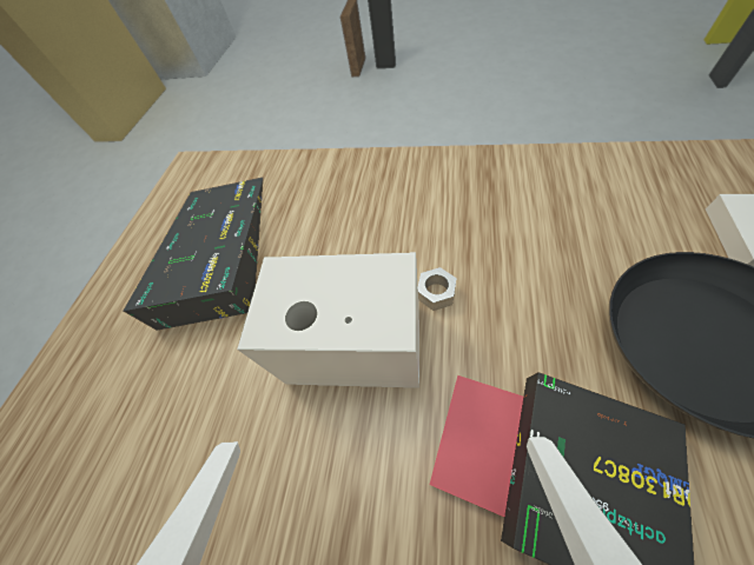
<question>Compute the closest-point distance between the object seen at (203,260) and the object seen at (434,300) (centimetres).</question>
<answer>13 centimetres</answer>
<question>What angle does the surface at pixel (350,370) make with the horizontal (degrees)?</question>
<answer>90 deg</answer>
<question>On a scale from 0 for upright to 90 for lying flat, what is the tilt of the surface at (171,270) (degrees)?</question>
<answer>78 deg</answer>
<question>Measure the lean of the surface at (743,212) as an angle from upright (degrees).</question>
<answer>90 deg</answer>
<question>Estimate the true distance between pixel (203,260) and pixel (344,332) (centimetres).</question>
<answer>16 centimetres</answer>
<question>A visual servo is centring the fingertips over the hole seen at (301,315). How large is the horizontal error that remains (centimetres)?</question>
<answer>8 centimetres</answer>
